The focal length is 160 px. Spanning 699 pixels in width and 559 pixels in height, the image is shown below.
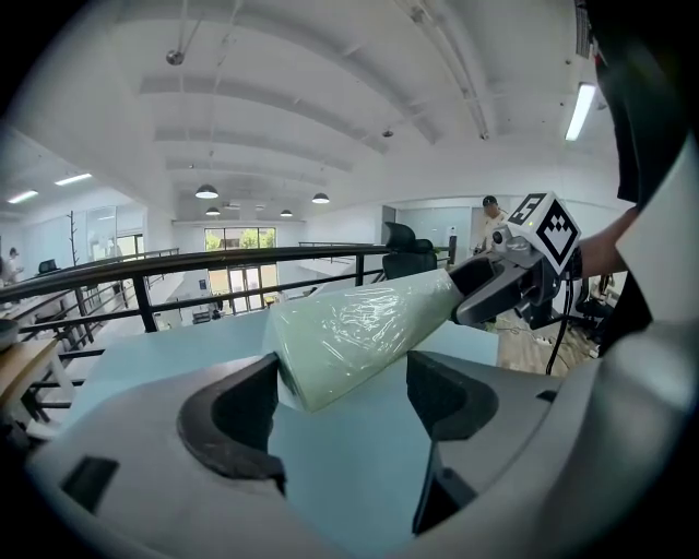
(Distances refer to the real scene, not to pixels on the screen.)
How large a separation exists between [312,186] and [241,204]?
284.5 cm

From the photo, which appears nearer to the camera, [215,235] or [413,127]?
[413,127]

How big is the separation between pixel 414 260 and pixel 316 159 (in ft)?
15.806

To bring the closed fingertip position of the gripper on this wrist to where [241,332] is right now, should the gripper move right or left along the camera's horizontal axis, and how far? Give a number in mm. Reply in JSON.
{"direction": "left", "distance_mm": 382}

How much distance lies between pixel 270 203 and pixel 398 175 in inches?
199.41

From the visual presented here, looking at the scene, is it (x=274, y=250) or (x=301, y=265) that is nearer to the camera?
(x=274, y=250)

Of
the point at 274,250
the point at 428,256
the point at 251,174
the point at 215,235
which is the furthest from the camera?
the point at 215,235

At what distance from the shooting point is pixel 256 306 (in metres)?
8.023

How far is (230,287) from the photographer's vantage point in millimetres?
7047

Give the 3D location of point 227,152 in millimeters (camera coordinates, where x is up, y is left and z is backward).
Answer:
(3305, 3145, -3234)

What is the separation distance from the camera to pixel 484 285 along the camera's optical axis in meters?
0.147

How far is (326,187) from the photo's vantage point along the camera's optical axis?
20.688 ft

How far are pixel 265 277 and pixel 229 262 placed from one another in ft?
26.161

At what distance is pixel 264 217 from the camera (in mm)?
6331

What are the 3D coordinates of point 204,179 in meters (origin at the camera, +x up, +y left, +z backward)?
(3.201, 4.677, -4.030)

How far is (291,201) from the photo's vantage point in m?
6.660

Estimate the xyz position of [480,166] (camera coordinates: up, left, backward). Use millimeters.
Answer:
(2310, -2846, -2528)

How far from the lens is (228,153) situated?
329.8cm

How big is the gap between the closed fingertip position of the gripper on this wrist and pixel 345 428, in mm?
242

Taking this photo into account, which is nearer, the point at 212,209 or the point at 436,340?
the point at 436,340

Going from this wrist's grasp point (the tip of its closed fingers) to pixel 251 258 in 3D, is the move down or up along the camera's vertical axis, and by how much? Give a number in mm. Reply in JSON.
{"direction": "up", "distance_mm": 147}

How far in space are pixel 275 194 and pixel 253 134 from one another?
308.7 cm

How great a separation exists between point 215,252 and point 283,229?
687.3 centimetres

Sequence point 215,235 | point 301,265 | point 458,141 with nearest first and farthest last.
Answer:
point 458,141 < point 215,235 < point 301,265

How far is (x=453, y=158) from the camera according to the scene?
9.463ft

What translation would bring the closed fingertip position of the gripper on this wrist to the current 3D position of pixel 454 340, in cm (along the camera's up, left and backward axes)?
(-17.6, -38.0, -39.0)

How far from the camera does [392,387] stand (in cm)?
32.2
